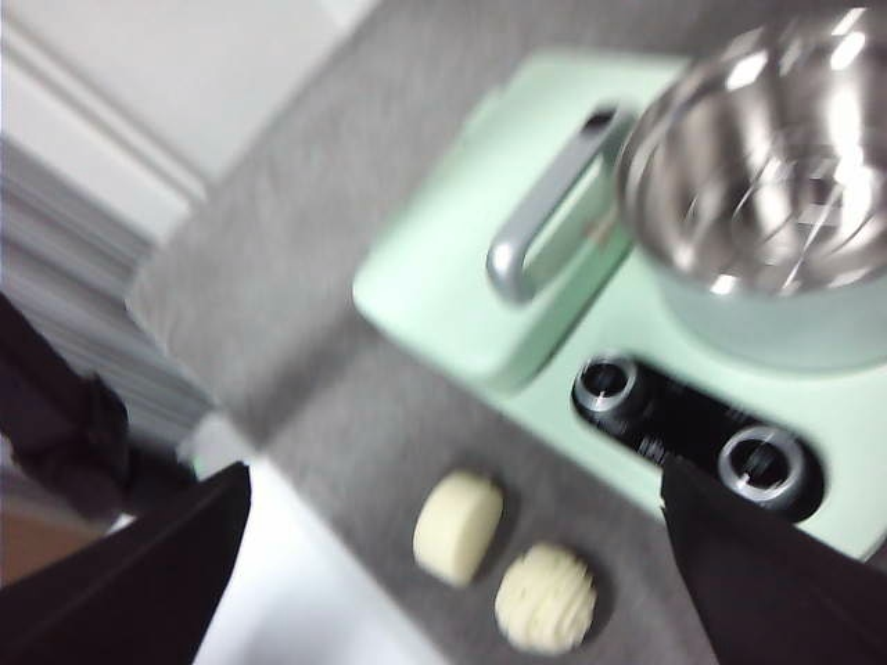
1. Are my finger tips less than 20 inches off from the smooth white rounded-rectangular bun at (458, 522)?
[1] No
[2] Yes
[2]
